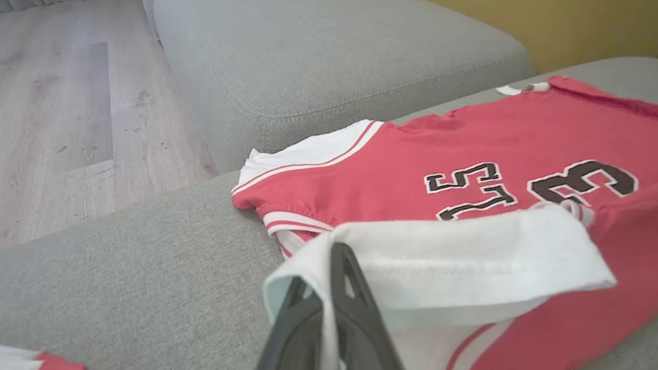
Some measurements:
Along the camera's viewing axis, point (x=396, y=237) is 12cm out.
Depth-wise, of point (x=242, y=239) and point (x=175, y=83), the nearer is point (x=242, y=239).
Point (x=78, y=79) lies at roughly 147cm from the camera.
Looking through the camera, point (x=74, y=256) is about 25cm away.
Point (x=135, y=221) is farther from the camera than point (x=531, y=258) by 15cm.
